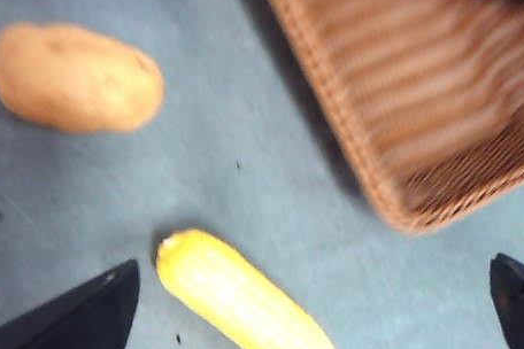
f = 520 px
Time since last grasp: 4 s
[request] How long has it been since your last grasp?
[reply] 4 seconds
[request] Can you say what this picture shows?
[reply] It shows a woven brown basket, a tan potato-like item and a long yellow vegetable on a blue-grey surface, with dark gripper fingers at the edges.
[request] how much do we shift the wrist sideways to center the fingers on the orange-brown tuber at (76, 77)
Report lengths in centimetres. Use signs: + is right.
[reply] -13.3
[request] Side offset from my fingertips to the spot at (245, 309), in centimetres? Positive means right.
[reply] -4.1
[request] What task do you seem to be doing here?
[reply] I seem to be picking up produce, perhaps to put it in the basket.
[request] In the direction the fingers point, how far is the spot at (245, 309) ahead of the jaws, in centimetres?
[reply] 14.1
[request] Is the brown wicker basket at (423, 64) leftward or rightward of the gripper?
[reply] right
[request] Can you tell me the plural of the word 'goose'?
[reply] Geese
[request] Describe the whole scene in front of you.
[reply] A brown woven basket sits at the upper right of a blue-grey surface. A tan, potato-like item lies at the upper left, and a long yellow vegetable lies near the bottom. Dark gripper fingers show at the lower left and right edges.
